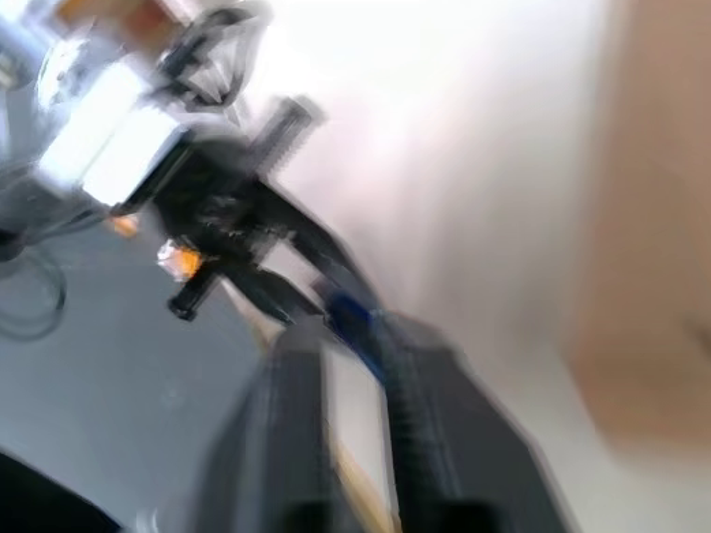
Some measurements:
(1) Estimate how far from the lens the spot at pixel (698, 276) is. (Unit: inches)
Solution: about 4.9 inches
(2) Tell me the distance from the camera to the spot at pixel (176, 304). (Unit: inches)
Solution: about 8.8 inches
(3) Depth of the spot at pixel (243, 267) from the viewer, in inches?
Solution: about 8.0 inches
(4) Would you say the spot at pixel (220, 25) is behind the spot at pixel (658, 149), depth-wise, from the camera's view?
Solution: yep
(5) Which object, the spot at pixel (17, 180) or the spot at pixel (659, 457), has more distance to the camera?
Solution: the spot at pixel (17, 180)
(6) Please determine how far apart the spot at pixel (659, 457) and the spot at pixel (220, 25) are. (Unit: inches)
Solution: about 7.4 inches
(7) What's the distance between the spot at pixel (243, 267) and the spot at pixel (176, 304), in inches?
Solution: about 1.6 inches
